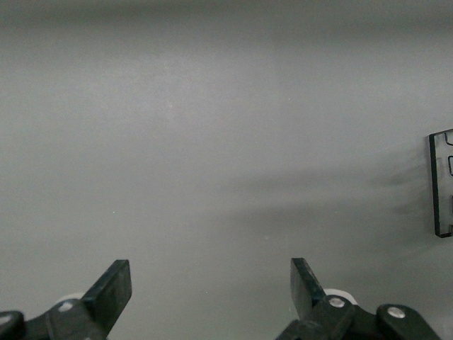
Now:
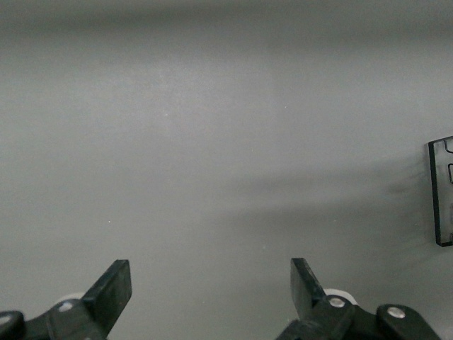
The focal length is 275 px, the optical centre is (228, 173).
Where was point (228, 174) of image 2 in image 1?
[232, 165]
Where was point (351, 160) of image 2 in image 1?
[353, 152]
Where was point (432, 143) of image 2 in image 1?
[432, 135]
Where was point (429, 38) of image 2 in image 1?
[432, 31]
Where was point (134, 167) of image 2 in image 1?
[138, 158]
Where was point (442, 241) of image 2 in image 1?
[441, 232]
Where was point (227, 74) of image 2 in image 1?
[231, 66]
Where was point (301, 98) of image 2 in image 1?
[304, 90]
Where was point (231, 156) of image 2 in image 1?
[234, 147]
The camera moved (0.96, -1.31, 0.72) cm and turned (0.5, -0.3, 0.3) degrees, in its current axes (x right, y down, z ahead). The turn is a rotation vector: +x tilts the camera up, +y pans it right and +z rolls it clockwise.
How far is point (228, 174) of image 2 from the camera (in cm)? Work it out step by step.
Same point in image 1: (232, 165)
Lens distortion: small
With the camera's turn undone = (232, 165) rotated by (-0.5, 0.3, -0.3) degrees = (233, 167)
Shift in y = 167 − 174 = -7 px, too small to triangulate
Depth by eye ≈ 55.3 cm
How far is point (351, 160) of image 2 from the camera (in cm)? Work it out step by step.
Same point in image 1: (353, 152)
Lens distortion: small
With the camera's turn undone = (353, 152) rotated by (-0.5, 0.3, -0.3) degrees = (355, 154)
Shift in y = 154 − 160 = -6 px, too small to triangulate
Depth by eye ≈ 54.9 cm
